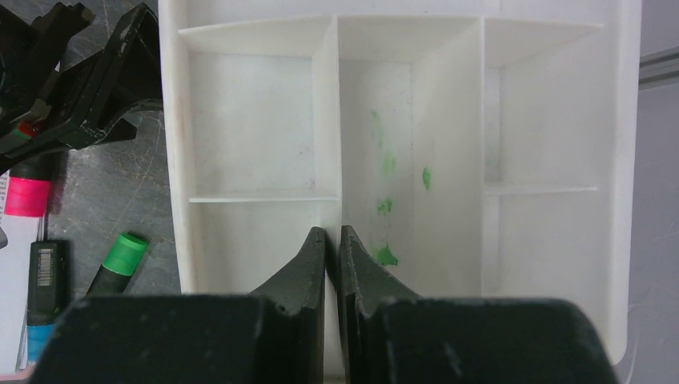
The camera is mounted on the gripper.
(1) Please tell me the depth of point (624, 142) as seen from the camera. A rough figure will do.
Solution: About 6 inches from the camera.
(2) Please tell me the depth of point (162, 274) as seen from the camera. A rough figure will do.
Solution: About 13 inches from the camera.
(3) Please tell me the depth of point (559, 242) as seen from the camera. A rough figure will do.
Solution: About 7 inches from the camera.
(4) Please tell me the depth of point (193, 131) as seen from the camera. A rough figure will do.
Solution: About 6 inches from the camera.
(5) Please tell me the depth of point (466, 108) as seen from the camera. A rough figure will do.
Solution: About 6 inches from the camera.
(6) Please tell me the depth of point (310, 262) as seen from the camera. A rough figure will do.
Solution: About 4 inches from the camera.
